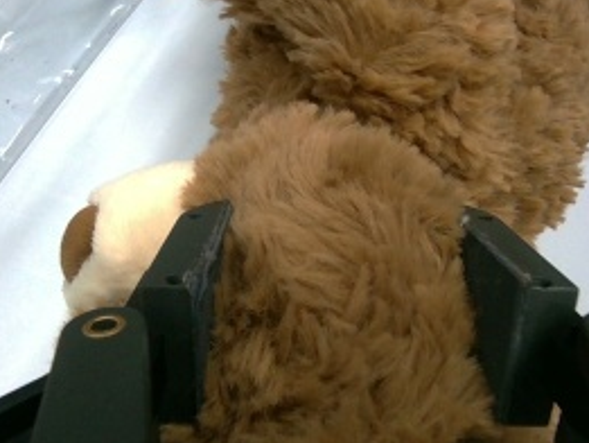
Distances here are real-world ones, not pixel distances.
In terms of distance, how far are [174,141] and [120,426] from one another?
0.683 feet

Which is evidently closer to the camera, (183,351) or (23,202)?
(183,351)

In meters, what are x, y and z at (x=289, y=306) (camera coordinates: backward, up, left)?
(-0.082, -0.014, 0.001)

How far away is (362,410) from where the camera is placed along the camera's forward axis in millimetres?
78

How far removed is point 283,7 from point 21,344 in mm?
167

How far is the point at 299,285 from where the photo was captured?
3.24 inches

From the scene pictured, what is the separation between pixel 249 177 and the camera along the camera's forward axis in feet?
0.309

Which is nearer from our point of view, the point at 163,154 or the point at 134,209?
the point at 134,209

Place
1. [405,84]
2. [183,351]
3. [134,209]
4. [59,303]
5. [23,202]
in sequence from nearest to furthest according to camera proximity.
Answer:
[183,351] → [134,209] → [405,84] → [59,303] → [23,202]

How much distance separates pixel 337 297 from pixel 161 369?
0.098ft

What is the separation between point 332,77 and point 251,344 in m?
0.071

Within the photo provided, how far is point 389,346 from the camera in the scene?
80 mm

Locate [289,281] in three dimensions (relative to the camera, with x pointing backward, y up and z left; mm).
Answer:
(-83, -10, 1)

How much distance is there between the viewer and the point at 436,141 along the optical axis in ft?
0.385

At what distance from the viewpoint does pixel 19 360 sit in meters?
0.195

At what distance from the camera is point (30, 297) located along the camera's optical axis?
0.681 ft

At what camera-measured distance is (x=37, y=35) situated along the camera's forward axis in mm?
289

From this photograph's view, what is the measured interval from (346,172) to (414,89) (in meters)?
0.043

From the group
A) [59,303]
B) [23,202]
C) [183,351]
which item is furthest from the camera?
[23,202]

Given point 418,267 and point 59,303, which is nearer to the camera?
point 418,267

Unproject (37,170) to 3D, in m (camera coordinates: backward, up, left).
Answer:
(-0.240, 0.025, 0.128)

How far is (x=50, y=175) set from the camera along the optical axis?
0.781 feet

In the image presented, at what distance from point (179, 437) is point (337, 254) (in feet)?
0.129
